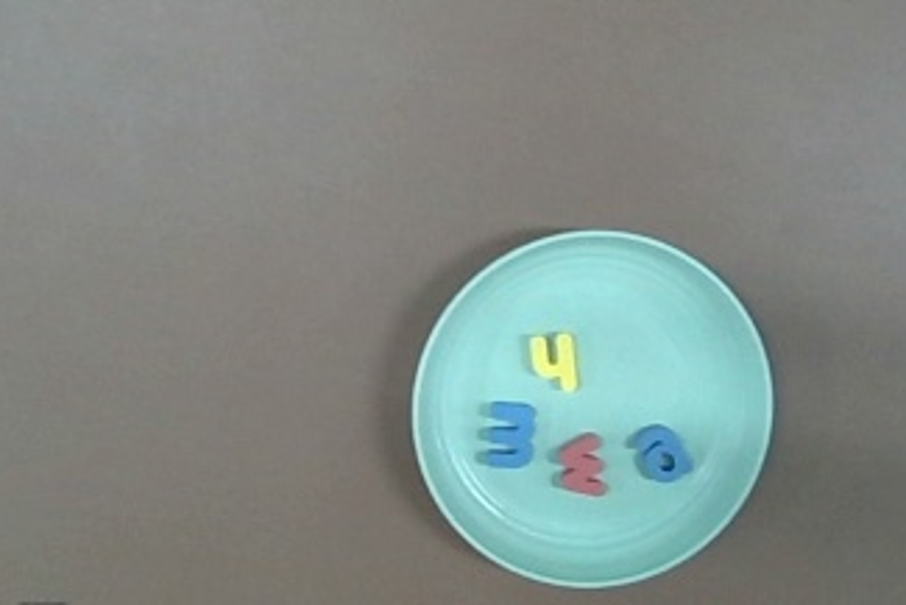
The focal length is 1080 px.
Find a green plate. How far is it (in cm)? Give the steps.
Pixel: (670, 358)
Endpoints: (413, 409), (770, 409)
Span in pixels = 770 - 413 = 357 px
True span ≈ 19.8 cm
Depth = focal length · true span / span in pixels = 1080 · 19.8 / 357 = 59.9 cm
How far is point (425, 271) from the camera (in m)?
0.607
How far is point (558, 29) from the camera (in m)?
0.600
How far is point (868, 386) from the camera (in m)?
0.630
